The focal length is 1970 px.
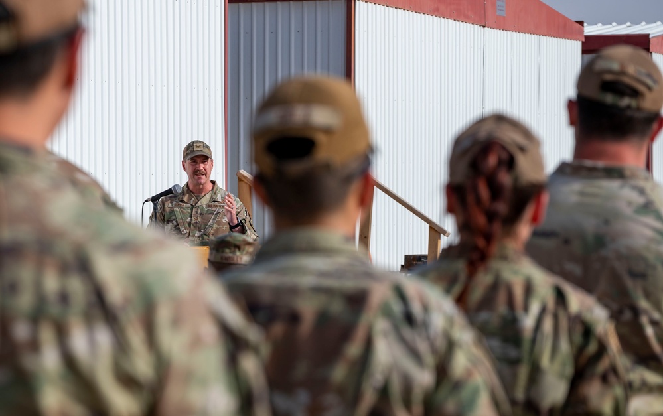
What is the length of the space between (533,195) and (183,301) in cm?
211

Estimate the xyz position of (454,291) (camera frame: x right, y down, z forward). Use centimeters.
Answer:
(30, 20, 481)

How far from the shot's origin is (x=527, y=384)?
468cm

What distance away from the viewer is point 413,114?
28.5 metres

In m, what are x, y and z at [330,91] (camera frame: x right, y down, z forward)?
(0.00, -0.23, 3.90)

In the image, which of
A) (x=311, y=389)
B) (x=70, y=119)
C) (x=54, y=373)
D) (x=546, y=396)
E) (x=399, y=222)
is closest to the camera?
(x=54, y=373)

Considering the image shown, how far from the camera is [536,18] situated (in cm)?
3439

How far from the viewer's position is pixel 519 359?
4675mm

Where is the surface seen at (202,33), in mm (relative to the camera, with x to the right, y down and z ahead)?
(-1356, -1828, 20660)

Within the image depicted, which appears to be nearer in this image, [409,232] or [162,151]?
[162,151]

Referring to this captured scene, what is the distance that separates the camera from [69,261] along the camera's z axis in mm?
2749

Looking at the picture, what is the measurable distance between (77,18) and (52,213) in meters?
0.35

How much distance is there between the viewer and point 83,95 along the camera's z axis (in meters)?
18.0

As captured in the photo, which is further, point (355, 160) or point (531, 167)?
point (531, 167)

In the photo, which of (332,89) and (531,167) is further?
(531,167)

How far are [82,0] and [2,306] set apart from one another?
61cm

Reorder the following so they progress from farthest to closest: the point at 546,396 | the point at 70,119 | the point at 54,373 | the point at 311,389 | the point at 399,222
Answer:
the point at 399,222 → the point at 70,119 → the point at 546,396 → the point at 311,389 → the point at 54,373

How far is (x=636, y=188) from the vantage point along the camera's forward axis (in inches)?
230

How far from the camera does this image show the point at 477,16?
101 ft

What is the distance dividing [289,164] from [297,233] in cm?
16

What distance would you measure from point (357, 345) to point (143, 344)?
975 millimetres

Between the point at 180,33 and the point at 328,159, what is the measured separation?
16.5 meters

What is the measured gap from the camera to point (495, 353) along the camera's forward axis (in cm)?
469
